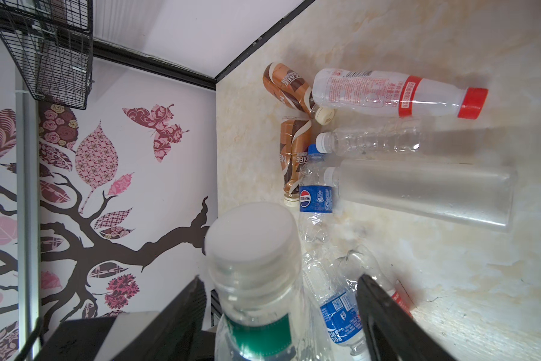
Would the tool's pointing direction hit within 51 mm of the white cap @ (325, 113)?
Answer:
No.
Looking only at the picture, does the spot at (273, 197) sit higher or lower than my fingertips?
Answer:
Higher.
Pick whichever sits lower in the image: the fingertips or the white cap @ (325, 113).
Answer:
The fingertips.
